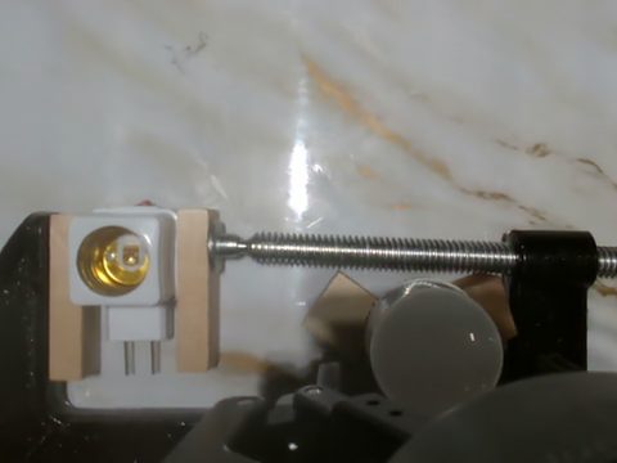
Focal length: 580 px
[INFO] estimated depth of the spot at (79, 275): 25 centimetres
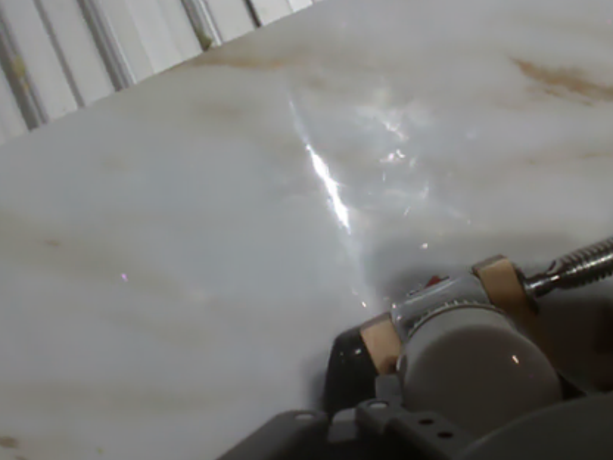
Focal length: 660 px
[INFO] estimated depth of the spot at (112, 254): 32 centimetres
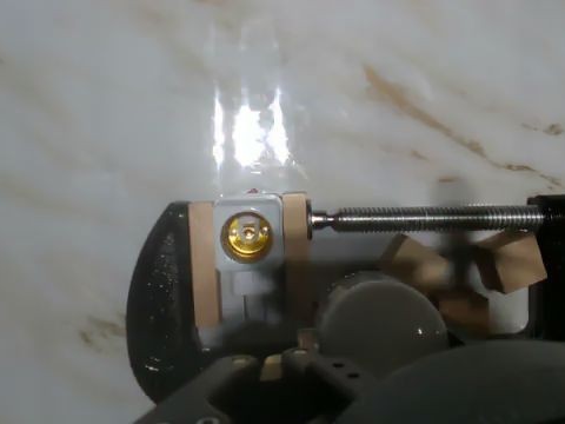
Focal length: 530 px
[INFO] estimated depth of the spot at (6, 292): 35 centimetres
